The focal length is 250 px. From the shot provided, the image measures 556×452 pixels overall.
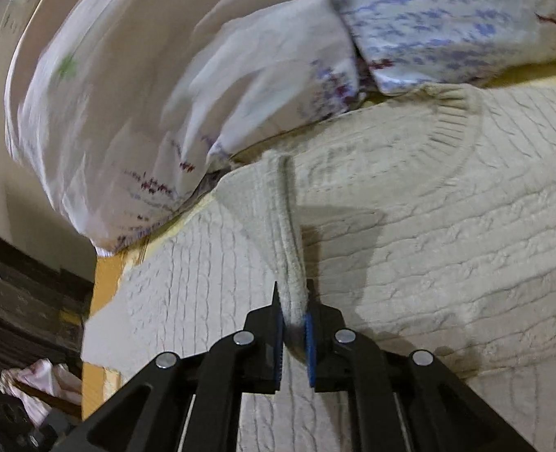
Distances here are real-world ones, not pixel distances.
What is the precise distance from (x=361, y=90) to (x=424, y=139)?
69 millimetres

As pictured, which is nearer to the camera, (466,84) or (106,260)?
(466,84)

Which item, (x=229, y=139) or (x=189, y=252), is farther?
(x=189, y=252)

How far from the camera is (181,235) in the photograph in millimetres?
260

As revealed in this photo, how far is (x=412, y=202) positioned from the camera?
0.13 metres

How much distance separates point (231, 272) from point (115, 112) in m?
0.17

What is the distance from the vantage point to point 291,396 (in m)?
0.12

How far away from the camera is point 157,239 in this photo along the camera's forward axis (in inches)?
12.77

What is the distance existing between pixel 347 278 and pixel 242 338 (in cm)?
7.8

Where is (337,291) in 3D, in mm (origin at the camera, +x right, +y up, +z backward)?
(33, -37, -137)

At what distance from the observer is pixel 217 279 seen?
19.8 cm

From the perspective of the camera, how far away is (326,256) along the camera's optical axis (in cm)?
15.1

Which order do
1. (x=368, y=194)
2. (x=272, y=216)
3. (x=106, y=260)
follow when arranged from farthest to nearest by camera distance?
1. (x=106, y=260)
2. (x=368, y=194)
3. (x=272, y=216)

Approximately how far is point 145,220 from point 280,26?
0.27 meters

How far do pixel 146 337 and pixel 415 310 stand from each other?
25.3 cm

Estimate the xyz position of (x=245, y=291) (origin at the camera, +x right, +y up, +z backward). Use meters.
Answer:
(-0.023, -0.047, -0.175)

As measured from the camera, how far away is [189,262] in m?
0.23

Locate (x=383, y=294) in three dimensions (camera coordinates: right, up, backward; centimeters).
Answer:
(5.5, -3.6, -12.0)

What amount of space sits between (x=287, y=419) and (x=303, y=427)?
12 mm

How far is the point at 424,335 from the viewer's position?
9.8 cm

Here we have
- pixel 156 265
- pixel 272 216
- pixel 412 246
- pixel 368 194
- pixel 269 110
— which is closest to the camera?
pixel 272 216

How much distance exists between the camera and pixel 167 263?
0.828ft
